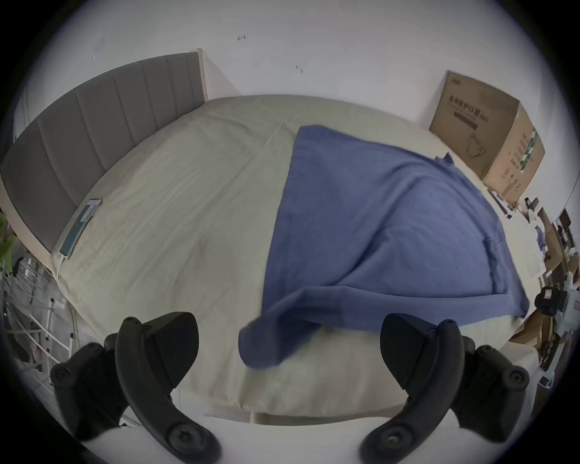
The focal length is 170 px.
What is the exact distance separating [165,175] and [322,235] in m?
0.32

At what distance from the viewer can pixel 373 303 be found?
123 millimetres

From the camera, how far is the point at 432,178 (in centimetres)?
31.2

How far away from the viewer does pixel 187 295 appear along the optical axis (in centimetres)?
14.7

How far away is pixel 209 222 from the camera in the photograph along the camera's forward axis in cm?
20.4

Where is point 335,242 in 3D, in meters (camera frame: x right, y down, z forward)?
(0.053, 0.012, 0.195)

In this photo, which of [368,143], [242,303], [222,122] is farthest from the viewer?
[222,122]

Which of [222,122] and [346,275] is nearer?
[346,275]

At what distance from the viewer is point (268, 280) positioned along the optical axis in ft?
0.54

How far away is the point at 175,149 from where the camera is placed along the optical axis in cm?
34.5

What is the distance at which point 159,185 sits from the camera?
0.836ft

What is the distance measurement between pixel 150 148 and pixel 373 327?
0.66 m

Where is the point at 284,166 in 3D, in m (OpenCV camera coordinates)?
(-0.011, -0.114, 0.282)

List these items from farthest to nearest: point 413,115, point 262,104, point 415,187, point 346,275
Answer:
point 413,115 > point 262,104 > point 415,187 > point 346,275

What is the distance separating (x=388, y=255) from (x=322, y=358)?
0.441ft

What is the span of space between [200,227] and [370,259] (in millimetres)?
208

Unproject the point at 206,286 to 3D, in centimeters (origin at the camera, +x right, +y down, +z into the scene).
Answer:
(-8.5, 5.4, 15.5)

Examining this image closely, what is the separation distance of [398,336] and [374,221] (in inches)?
7.07

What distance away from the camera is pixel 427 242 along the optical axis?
20.4 cm

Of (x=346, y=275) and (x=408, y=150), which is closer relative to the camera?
(x=346, y=275)

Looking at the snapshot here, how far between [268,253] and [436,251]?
24.1 cm

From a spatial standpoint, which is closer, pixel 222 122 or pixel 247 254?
pixel 247 254

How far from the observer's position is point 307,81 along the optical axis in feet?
2.41
